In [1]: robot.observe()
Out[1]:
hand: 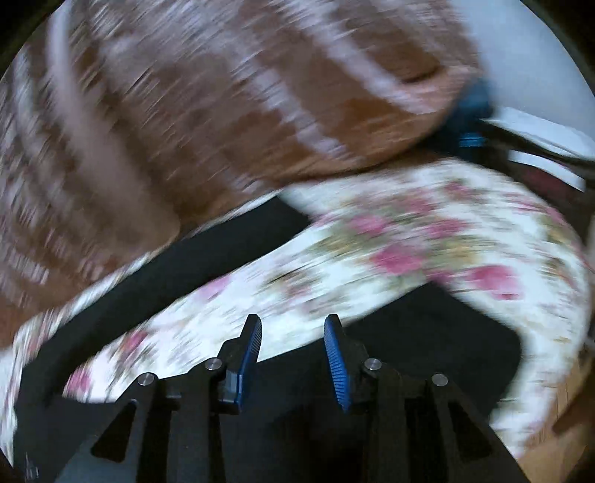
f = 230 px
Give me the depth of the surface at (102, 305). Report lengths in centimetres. 31 centimetres
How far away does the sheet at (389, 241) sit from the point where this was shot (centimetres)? 30 centimetres
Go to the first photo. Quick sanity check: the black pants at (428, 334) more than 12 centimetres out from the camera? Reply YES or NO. YES
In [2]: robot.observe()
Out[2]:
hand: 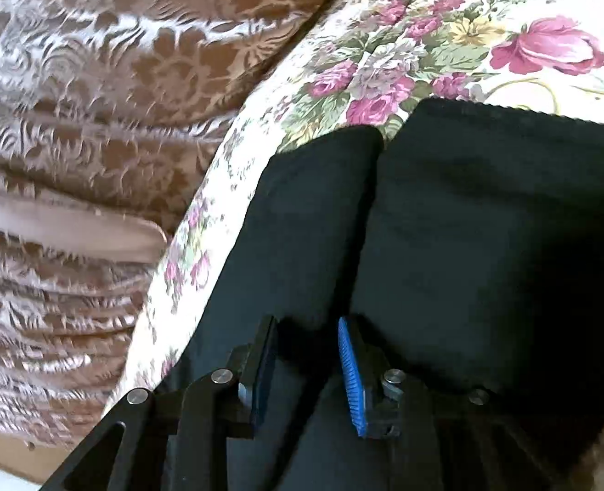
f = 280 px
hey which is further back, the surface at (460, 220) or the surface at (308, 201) the surface at (308, 201)
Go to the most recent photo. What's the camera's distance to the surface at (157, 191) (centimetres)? 48 centimetres
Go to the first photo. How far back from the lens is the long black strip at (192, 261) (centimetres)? 36 centimetres
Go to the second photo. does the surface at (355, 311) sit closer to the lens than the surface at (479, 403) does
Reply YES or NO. NO
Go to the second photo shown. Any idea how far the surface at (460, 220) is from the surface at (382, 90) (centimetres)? 13 centimetres
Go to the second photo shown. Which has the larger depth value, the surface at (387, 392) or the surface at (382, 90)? the surface at (382, 90)
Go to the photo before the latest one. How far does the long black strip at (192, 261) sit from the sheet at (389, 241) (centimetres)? 31 centimetres
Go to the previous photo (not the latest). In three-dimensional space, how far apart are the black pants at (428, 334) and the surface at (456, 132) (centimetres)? 56 centimetres
